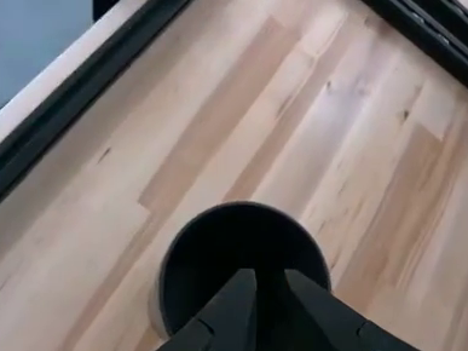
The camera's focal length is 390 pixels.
the mid-sized black plastic cup located at (x=242, y=235) forward offset from the gripper tips along the gripper's pointing direction: 7.4 cm
the mid-sized black plastic cup located at (x=242, y=235) sideways correction: 0.9 cm left
